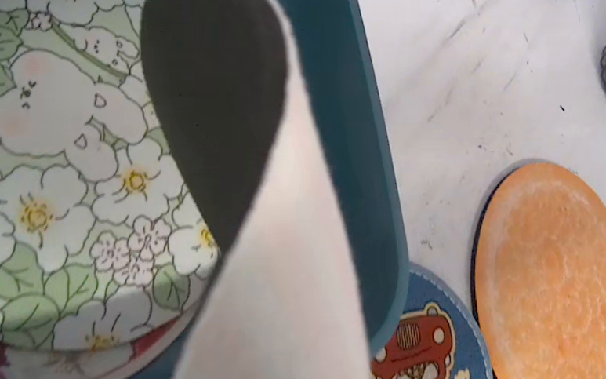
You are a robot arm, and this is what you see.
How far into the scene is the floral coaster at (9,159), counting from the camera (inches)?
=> 10.4 in
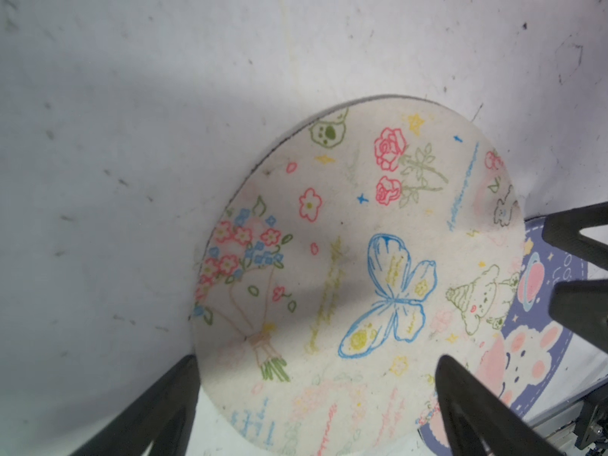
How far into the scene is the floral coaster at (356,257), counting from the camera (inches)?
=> 4.3 in
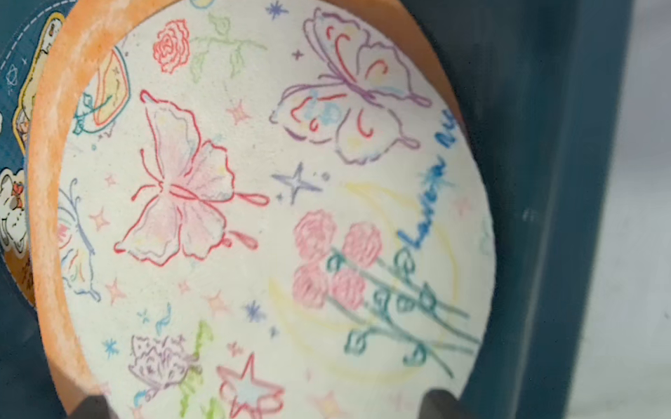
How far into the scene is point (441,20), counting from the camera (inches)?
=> 6.5 in
